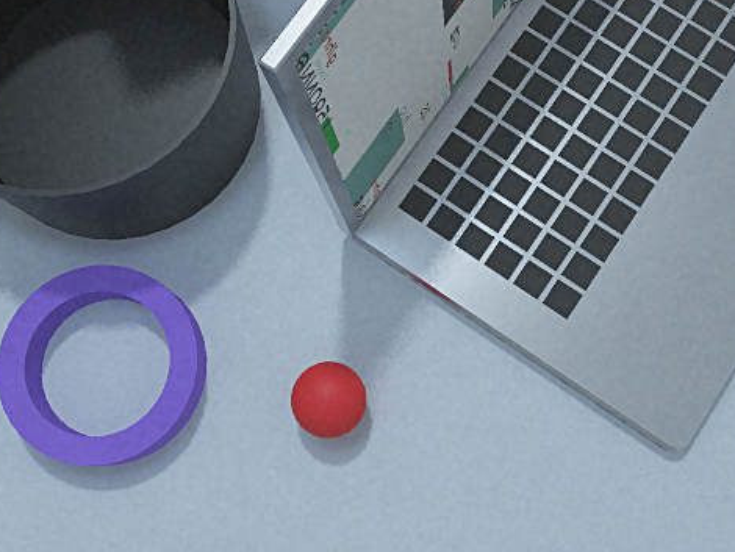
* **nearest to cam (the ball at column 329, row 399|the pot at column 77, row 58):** ball
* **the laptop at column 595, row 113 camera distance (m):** 0.518
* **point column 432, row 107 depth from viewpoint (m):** 0.501
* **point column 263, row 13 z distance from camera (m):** 0.553
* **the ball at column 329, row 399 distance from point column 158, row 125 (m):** 0.193
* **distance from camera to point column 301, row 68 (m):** 0.339
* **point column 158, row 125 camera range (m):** 0.536
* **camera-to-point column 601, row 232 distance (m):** 0.504
